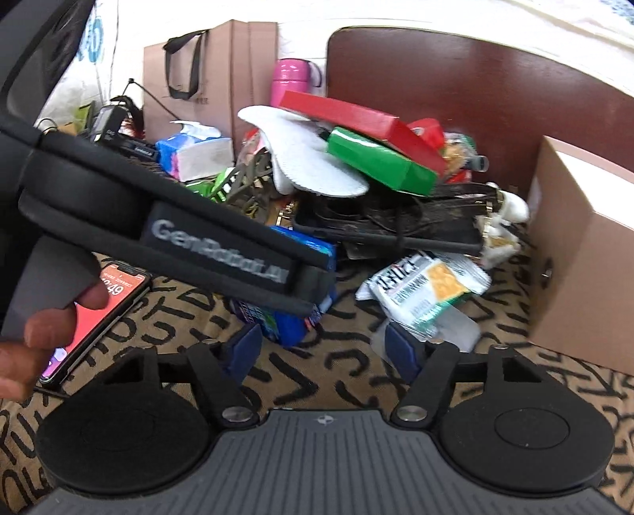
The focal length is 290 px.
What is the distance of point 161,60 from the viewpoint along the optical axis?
0.45 m

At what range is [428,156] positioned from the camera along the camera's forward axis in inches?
8.46

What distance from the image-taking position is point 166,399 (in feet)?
0.18

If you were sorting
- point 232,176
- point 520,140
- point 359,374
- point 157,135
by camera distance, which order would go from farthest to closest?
1. point 157,135
2. point 520,140
3. point 232,176
4. point 359,374

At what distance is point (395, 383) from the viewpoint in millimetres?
162

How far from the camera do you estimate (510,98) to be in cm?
30.5

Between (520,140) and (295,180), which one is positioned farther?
(520,140)

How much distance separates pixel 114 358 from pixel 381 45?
499mm

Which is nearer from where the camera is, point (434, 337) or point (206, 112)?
point (434, 337)

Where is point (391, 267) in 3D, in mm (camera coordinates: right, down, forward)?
(48, 9, 210)

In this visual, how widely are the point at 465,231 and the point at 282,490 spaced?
207 millimetres

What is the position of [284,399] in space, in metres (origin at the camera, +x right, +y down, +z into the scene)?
(-0.023, 0.081, 0.153)

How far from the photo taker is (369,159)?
0.17m

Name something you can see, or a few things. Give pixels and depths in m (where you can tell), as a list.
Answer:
- tub (293, 329): 0.178 m
- white snack packet (428, 292): 0.192 m
- lit phone (99, 313)

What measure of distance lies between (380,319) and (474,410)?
152mm

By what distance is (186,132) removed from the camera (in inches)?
18.14

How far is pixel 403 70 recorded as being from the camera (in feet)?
1.21

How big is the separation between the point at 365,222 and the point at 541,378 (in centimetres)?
15.6
